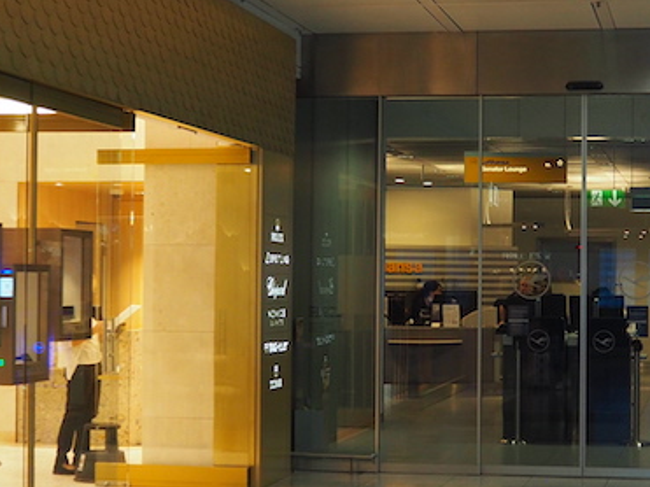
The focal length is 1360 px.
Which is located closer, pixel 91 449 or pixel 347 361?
pixel 91 449

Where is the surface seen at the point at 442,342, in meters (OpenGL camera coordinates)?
(1.07, -0.90, -12.27)

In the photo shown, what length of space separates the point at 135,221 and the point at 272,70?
2.61 meters

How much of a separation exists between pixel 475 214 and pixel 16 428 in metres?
5.91

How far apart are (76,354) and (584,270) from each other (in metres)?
5.63

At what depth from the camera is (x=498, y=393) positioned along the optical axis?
12272mm

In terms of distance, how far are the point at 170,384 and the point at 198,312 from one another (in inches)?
24.9

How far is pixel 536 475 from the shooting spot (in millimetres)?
12052

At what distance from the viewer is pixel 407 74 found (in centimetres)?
1220

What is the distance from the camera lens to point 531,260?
478 inches

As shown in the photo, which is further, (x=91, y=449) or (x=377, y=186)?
(x=377, y=186)

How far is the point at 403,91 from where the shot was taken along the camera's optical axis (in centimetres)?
1222

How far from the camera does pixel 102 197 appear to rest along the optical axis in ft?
27.1

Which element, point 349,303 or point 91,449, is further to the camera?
point 349,303

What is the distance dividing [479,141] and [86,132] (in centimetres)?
499

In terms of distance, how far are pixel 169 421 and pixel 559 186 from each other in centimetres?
399

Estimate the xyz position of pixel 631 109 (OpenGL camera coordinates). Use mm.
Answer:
(2720, 1192, -11911)

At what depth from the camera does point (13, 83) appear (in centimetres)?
716

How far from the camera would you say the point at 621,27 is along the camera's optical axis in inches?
458

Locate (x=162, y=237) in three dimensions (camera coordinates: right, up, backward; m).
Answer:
(-1.32, 0.05, -11.31)

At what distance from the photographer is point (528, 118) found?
478 inches
